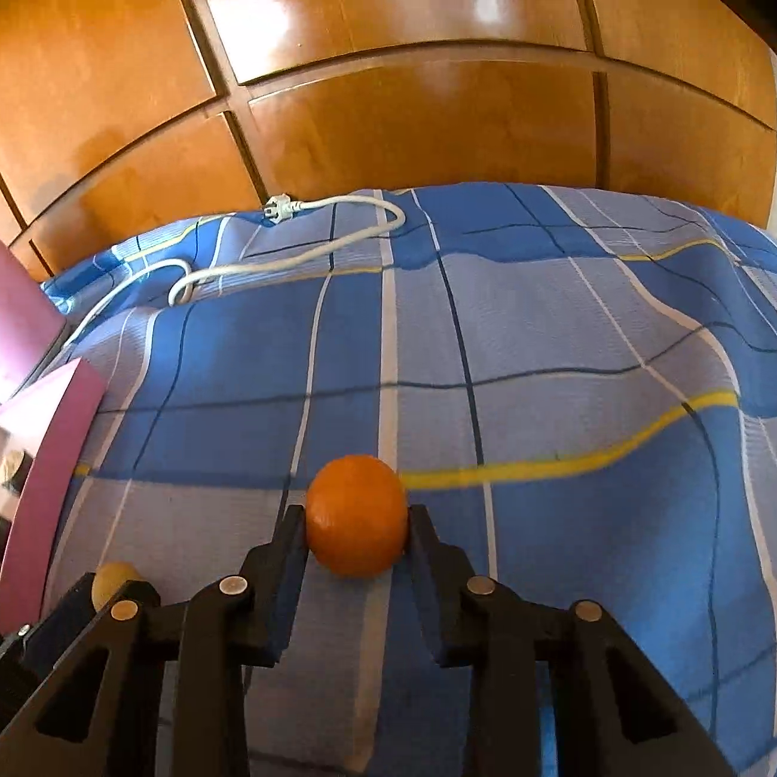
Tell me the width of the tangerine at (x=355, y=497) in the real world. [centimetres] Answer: 3.0
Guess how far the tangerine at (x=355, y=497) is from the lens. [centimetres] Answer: 10.4
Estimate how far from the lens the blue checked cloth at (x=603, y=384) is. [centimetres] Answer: 14.4
